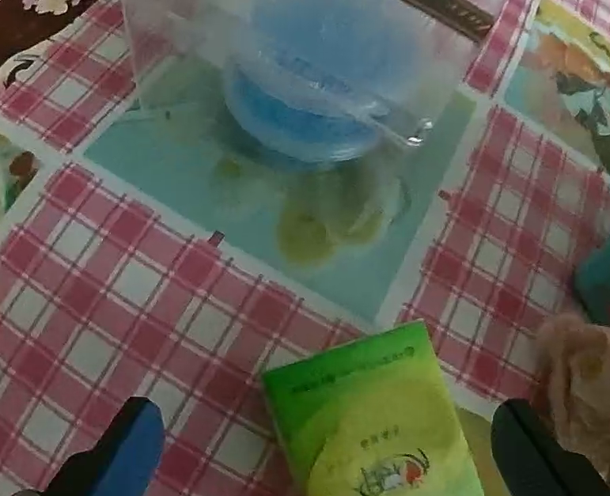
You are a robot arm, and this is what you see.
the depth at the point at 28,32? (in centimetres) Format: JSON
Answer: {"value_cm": 16.7}
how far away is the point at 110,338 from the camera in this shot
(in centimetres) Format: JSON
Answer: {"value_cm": 13.3}
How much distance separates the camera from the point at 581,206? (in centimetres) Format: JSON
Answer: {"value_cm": 18.5}
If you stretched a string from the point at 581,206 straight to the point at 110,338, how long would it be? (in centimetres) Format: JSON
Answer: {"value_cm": 18.9}
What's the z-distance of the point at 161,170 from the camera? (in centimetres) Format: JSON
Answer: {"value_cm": 15.7}
